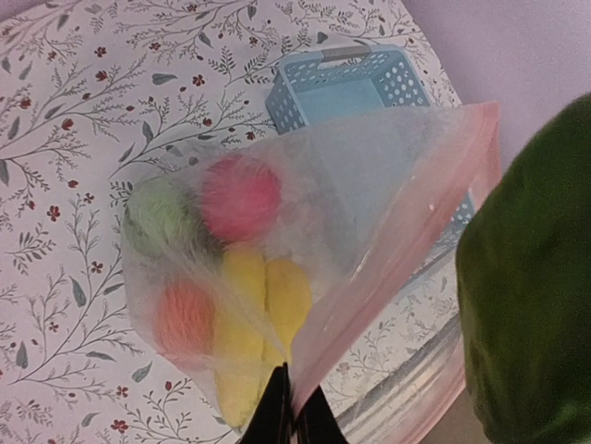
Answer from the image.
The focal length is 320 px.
- Going by depth from the camera, is the spot at pixel [492, 74] the nearer one relative to the spot at pixel [36, 121]? Write 1 for yes and 0 for no.
- 0
- Is the spot at pixel [64, 404] more remote from the camera than the spot at pixel [349, 420]? Write 1 for yes and 0 for no.
- 0
- Say the depth of the spot at pixel [317, 166]. Answer in inches.
- Depth: 14.6in.
- Q: distance between the spot at pixel [36, 121] and the spot at pixel [349, 420]? Answer in inches.
- About 21.9in, straight-line.
- How much distance separates the camera from the spot at pixel [495, 88]? Answer in inches.
- That's 20.5in.
